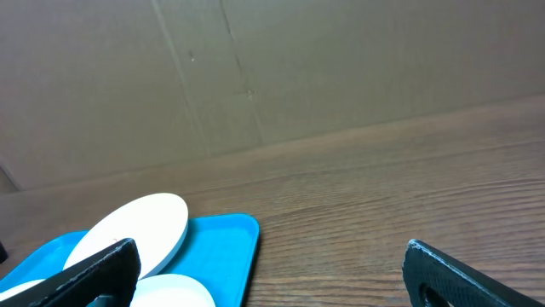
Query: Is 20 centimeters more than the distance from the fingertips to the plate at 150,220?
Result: no
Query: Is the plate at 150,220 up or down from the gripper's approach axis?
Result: down
